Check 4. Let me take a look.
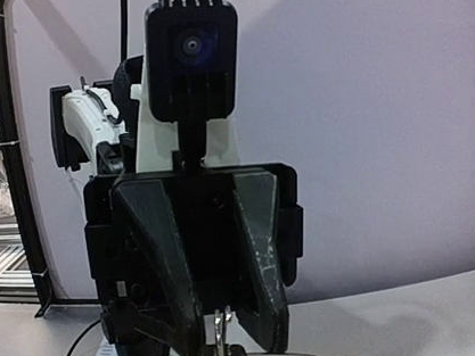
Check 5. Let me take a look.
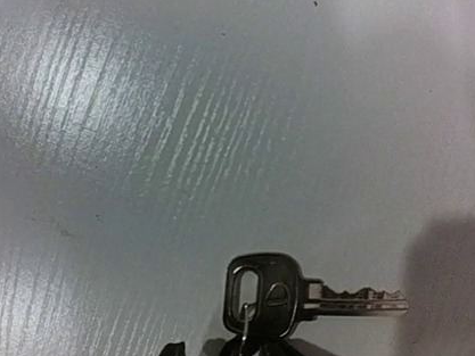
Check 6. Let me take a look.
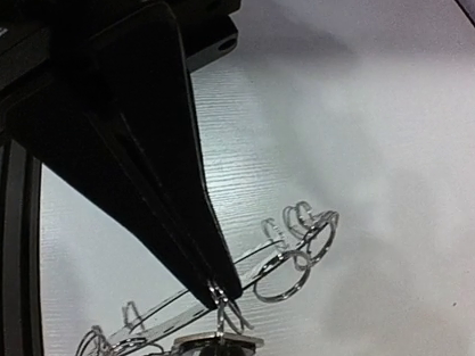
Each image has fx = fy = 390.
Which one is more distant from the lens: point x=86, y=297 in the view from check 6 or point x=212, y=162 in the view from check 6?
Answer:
Point x=212, y=162 in the view from check 6
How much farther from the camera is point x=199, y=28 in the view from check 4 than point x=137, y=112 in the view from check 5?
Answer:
3.7 cm
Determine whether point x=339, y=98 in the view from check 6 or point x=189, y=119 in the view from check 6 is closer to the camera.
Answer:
Point x=189, y=119 in the view from check 6
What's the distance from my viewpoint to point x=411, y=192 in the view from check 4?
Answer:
75.3 cm
